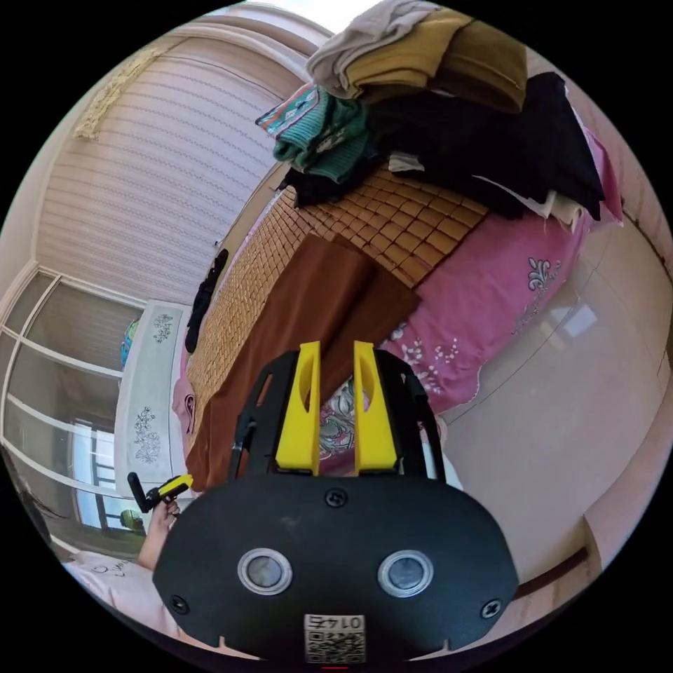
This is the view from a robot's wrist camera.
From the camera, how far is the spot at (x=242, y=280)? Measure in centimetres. 66 centimetres
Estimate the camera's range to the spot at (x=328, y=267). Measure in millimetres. 306 millimetres
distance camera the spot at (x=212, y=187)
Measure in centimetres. 113 centimetres
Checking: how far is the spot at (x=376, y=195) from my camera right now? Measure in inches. 11 inches
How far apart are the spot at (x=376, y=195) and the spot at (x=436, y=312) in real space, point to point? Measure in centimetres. 25 centimetres
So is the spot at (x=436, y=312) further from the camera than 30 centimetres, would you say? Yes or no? no
